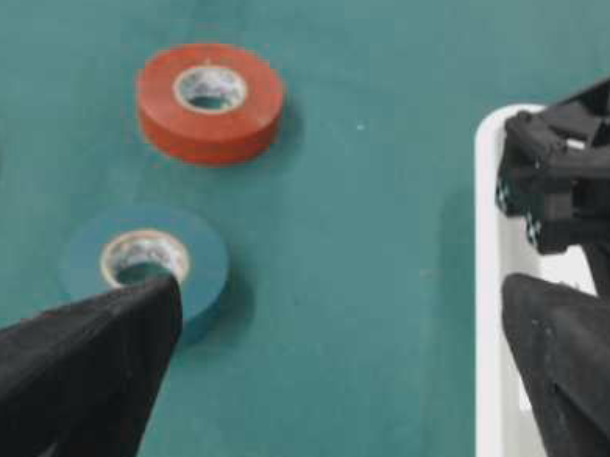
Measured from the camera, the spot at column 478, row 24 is 595 millimetres away.
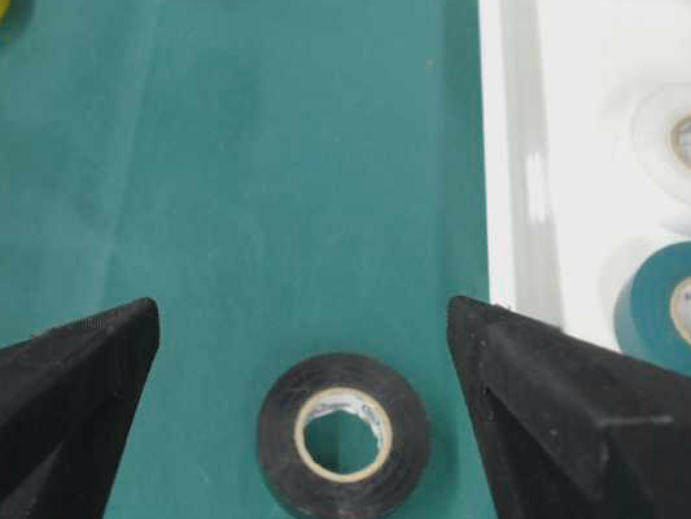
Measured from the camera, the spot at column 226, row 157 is 384 millimetres away.
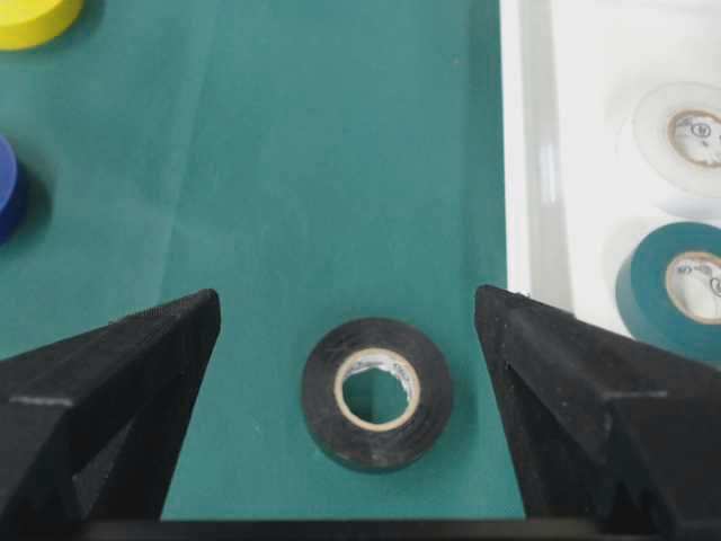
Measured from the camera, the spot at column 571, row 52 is 416 millimetres away.
